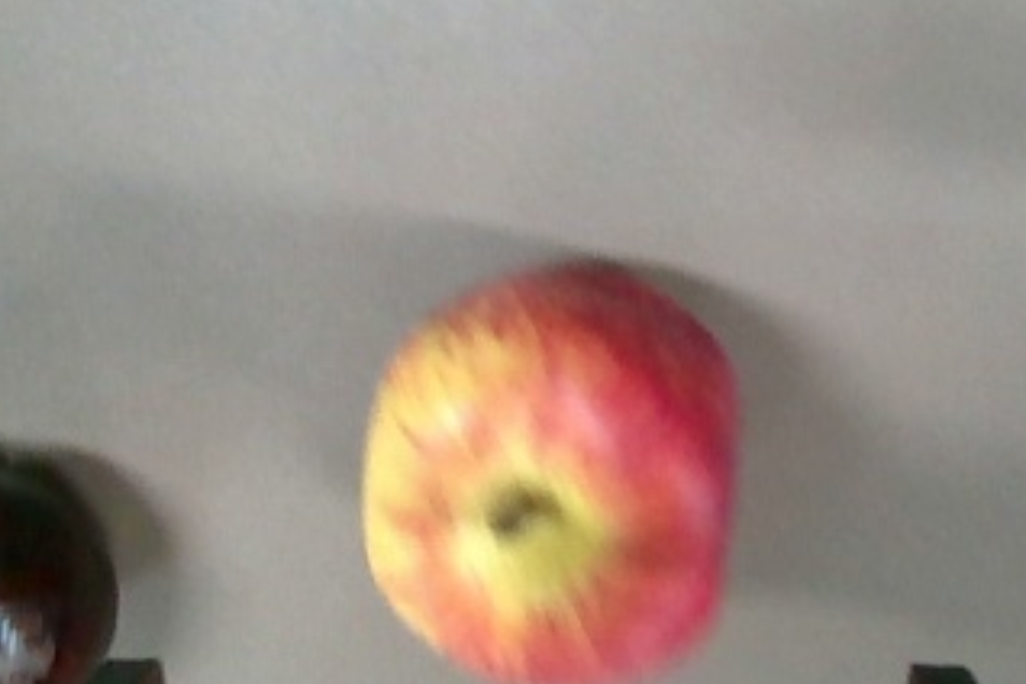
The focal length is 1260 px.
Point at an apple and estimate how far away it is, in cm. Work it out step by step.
Position in the image: (556, 421)
Edge pixels: (365, 464), (735, 485)
Size in pixels = √((735 - 365)² + (485 - 464)²) = 371 px
True size ≈ 6.1 cm
Depth = focal length × true size / size in pixels = 1260 × 6.1 / 371 = 20.7 cm
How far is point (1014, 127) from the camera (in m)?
0.239
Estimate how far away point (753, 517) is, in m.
0.266
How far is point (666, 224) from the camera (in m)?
0.253
